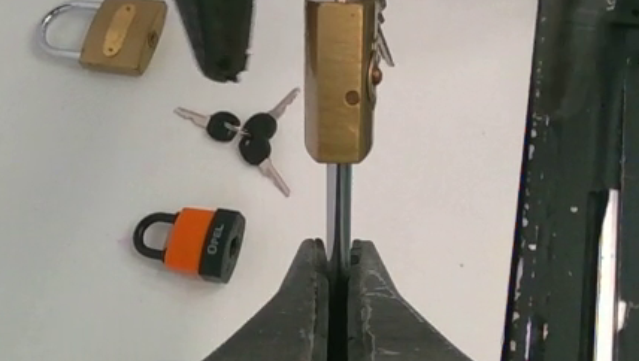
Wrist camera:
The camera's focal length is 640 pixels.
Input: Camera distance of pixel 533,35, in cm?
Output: 47.3
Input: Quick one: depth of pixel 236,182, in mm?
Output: 451
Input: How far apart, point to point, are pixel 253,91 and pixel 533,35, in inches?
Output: 8.4
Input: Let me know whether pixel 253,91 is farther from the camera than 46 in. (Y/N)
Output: N
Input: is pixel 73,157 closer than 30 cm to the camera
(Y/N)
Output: N
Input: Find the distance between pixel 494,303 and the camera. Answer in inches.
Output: 15.5
